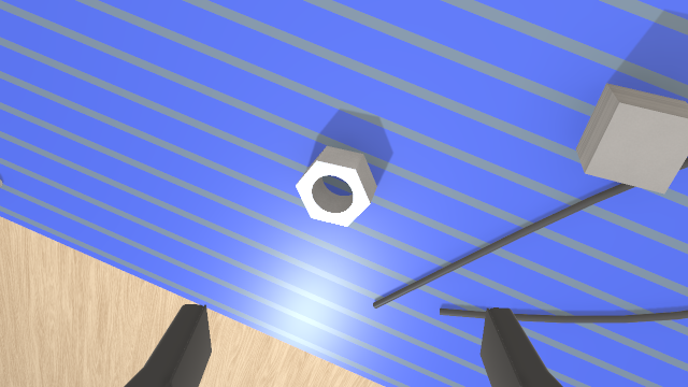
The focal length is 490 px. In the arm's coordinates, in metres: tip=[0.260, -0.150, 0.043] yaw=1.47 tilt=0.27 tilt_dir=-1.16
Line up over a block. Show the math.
Block: at (635, 139)
Going straight down, the gripper lands at: (403, 161)
Offset right in the picture: about 0.104 m
Offset up in the picture: about 0.039 m
Picture right, in the arm's axes = (cos(yaw), sin(yaw)) = (cos(1.47), sin(1.47)) = (0.101, 0.995)
Picture up, in the arm's axes = (-sin(yaw), cos(yaw)) = (-0.995, 0.101)
Move = offset right * picture right + offset up * picture up = 0.104 * (0.101, 0.995) + 0.039 * (-0.995, 0.101) = (-0.028, 0.107) m
Goal = tip + move = (0.260, -0.150) + (-0.028, 0.107) = (0.232, -0.043) m
Length of the move = sqrt((-0.028)^2 + 0.107^2) = 0.111 m
Lined up before moving (within 0.02 m)? 0.111 >= 0.02, so no
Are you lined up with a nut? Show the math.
Nut: at (330, 201)
Going straight down, the gripper lands at: (403, 161)
Offset right in the picture: about -0.041 m
Offset up in the picture: about -0.027 m
Picture right, in the arm's axes = (cos(yaw), sin(yaw)) = (cos(1.47), sin(1.47)) = (0.101, 0.995)
Picture up, in the arm's axes = (-sin(yaw), cos(yaw)) = (-0.995, 0.101)
Move = offset right * picture right + offset up * picture up = -0.041 * (0.101, 0.995) + (-0.027) * (-0.995, 0.101) = (0.023, -0.044) m
Goal = tip + move = (0.260, -0.150) + (0.023, -0.044) = (0.283, -0.194) m
Length of the move = sqrt(0.023^2 + (-0.044)^2) = 0.050 m
Lined up (within 0.02 m)? 0.050 >= 0.02, so no
